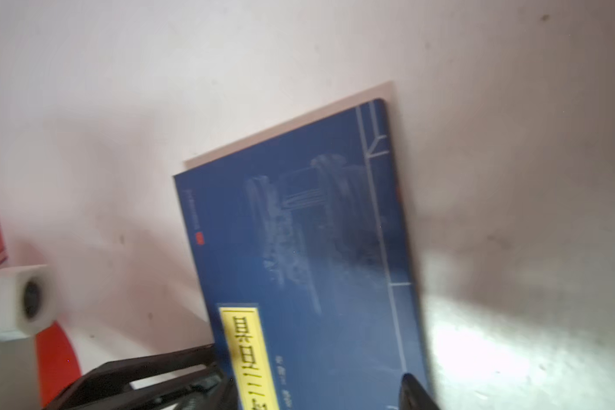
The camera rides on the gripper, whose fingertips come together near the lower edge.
To be in line with the yellow title label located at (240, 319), the fingertips should slide 2.0 in left.
The approach depth from the fingertips to the yellow title label is about 2.9 in.
